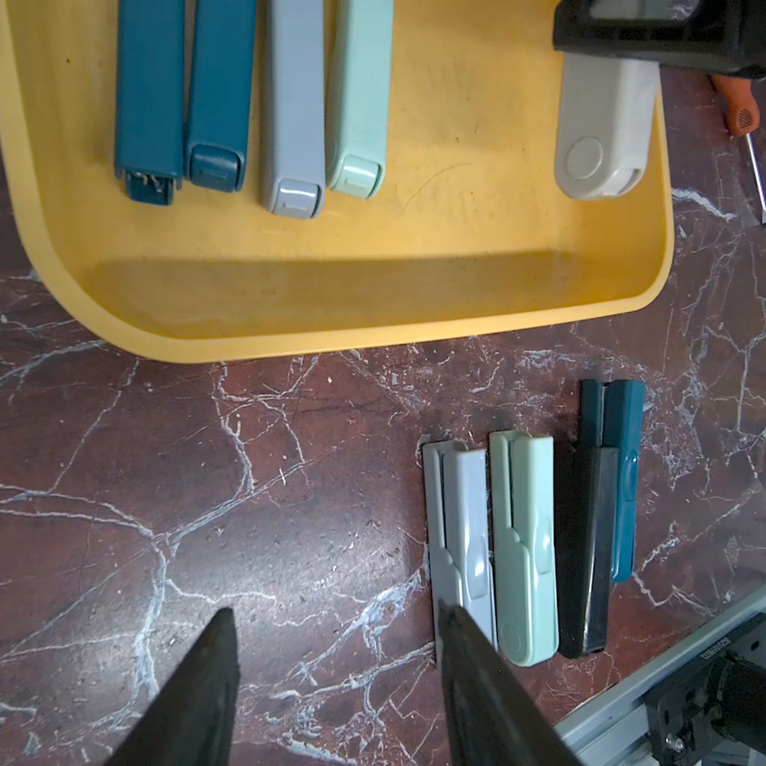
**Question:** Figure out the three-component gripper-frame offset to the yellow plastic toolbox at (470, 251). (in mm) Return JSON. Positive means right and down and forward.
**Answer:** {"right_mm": 91, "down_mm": -30, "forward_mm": 238}

